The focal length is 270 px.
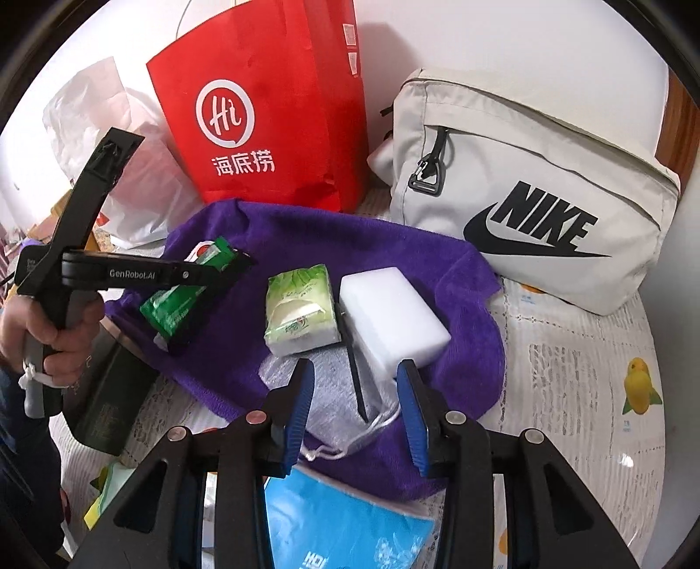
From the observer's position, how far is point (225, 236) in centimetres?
30.9

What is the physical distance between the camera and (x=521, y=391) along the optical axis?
0.565ft

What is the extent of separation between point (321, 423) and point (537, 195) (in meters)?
0.240

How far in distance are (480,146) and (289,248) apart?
21.8cm

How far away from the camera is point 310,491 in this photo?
0.344 ft

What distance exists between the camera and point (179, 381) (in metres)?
0.169

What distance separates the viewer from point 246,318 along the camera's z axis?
9.33 inches

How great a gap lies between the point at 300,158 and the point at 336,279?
0.415 ft

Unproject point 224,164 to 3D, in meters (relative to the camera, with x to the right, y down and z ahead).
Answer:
(-0.156, -0.158, 0.266)

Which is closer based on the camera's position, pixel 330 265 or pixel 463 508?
pixel 463 508

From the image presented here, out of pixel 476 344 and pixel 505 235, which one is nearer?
pixel 476 344

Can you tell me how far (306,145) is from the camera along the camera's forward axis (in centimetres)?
22.6

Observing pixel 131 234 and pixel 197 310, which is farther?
pixel 131 234

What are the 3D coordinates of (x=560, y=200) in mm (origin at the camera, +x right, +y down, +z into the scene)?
(166, -79, 162)

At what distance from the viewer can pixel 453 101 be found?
176 millimetres

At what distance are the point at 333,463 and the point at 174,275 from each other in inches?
6.31

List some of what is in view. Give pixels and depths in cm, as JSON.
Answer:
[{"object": "white sponge", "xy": [393, 315], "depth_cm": 18.5}, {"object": "tissue pack", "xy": [302, 310], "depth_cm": 18.7}, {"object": "purple towel", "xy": [437, 280], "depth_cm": 21.6}]

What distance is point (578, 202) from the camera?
155mm
